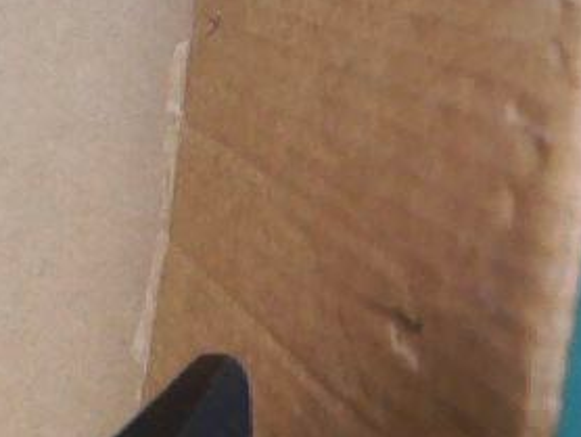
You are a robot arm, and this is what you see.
Query: Check whether the cover at x=404, y=126 lies at a greater depth than the point at x=151, y=199. Answer yes or no.
Result: no
Query: Find out if the point at x=352, y=331 is farther than 200 millimetres from the camera
Answer yes or no.
Result: no
Query: Between the point at x=306, y=392 and the point at x=67, y=318, which is nearer the lens?
Result: point at x=306, y=392
